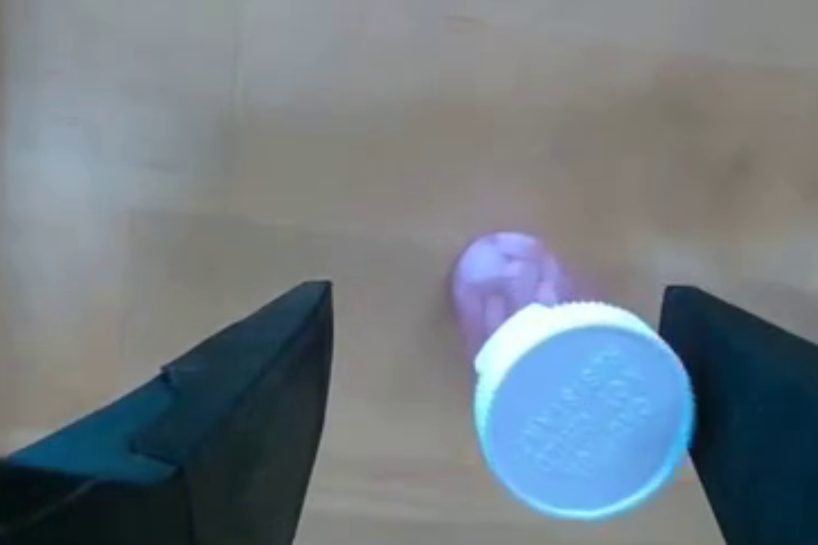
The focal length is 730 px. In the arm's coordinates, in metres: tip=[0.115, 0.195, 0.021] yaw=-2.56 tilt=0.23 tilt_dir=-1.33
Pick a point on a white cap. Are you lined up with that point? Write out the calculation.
White cap: at (582, 390)
Spot straight below the gripper: (511, 320)
Gap right in the picture ≈ 0.004 m
Gap up in the picture ≈ -0.001 m
Picture right, in the arm's axes = (cos(yaw), sin(yaw)) = (cos(-2.56), sin(-2.56)) = (-0.836, -0.549)
Picture up, in the arm's axes = (-sin(yaw), cos(yaw)) = (0.549, -0.836)
Move = gap right * picture right + gap up * picture up = 0.004 * (-0.836, -0.549) + (-0.001) * (0.549, -0.836) = (-0.004, -0.001) m
Goal = tip + move = (0.115, 0.195) + (-0.004, -0.001) = (0.111, 0.194) m
Length of the move = sqrt((-0.004)^2 + (-0.001)^2) = 0.004 m
Lined up (within 0.02 m)? 0.004 < 0.02, so yes
